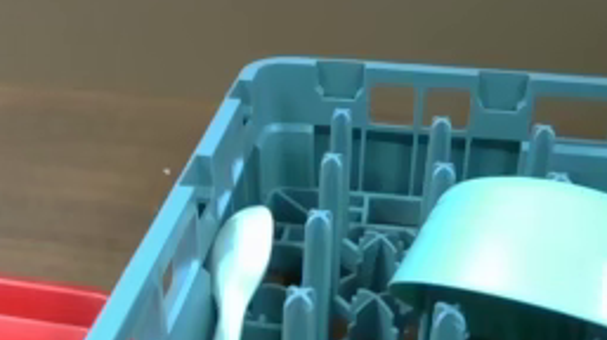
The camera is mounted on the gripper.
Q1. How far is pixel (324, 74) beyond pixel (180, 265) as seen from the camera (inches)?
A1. Pixel (324, 74) is 5.5 inches farther back.

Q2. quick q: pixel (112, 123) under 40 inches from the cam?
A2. Yes

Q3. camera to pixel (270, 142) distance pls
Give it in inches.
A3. It's roughly 17.9 inches from the lens.

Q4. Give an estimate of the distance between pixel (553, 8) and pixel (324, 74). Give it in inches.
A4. Just about 9.1 inches.

